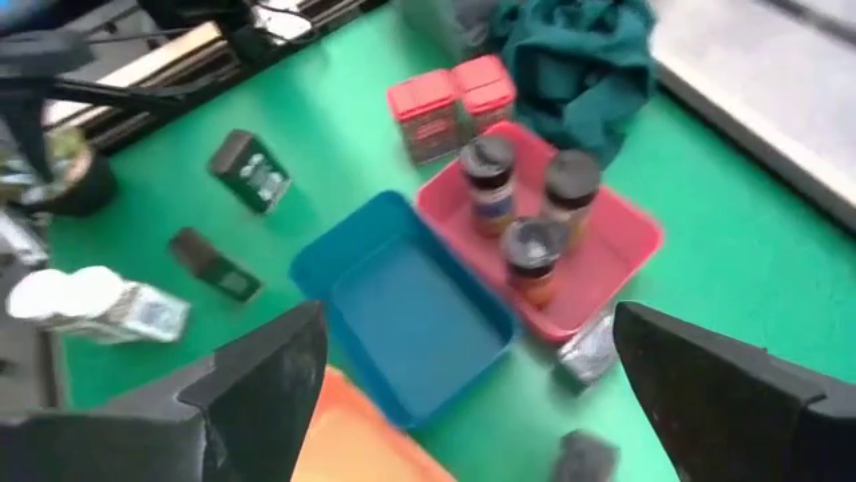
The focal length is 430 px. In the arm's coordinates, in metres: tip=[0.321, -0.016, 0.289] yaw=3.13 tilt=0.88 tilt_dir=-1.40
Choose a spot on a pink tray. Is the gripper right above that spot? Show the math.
Pink tray: pixel (629, 241)
Where the gripper would land: (517, 432)
Error right in the picture ≈ 0.111 m
Error up in the picture ≈ 0.150 m
Picture right, in the arm's axes = (cos(yaw), sin(yaw)) = (cos(3.13), sin(3.13)) = (-1.000, 0.012)
Picture up, in the arm's axes = (-sin(yaw), cos(yaw)) = (-0.012, -1.000)
Move = error right * picture right + error up * picture up = 0.111 * (-1.000, 0.012) + 0.150 * (-0.012, -1.000) = (-0.113, -0.149) m
Target = tip + move = (0.321, -0.016) + (-0.113, -0.149) = (0.208, -0.165) m
Distance to move = sqrt((-0.113)^2 + (-0.149)^2) = 0.187 m
Lined up (within 0.02 m)? 0.187 >= 0.02, so no
